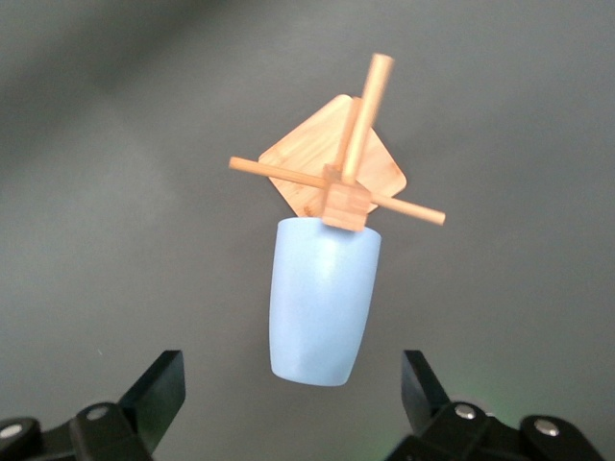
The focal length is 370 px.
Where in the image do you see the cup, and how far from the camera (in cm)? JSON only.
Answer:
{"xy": [322, 289], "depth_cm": 23.6}

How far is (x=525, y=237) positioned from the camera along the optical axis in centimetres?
55.8

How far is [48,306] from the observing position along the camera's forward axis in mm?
602

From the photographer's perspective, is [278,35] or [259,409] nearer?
[278,35]

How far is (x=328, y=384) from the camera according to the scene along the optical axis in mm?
247

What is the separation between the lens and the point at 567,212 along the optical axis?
549mm

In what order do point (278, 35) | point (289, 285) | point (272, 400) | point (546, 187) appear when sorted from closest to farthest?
point (289, 285)
point (278, 35)
point (546, 187)
point (272, 400)

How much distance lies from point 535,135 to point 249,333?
524 mm

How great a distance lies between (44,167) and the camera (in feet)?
1.82

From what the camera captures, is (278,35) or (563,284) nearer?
(278,35)

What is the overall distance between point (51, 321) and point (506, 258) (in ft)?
2.42

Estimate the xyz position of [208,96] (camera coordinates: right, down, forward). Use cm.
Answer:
(-14.6, -19.3, 52.7)

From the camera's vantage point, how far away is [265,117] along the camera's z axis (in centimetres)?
53.1

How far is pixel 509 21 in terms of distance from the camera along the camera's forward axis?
1.629 feet

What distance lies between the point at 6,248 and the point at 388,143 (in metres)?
0.61

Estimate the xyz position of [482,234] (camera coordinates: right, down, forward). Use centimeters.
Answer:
(26.0, 0.4, 55.9)

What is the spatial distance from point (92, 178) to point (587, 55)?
72.5 centimetres

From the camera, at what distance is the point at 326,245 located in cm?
23.3
